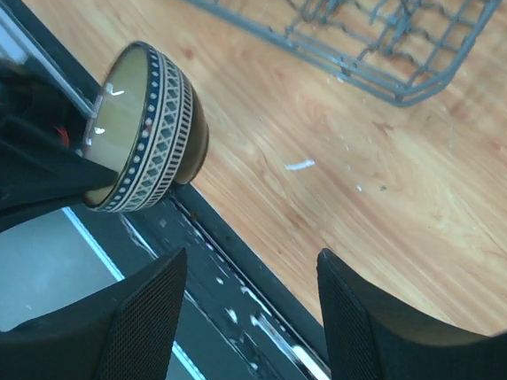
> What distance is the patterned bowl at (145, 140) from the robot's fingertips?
It measures 107 mm.
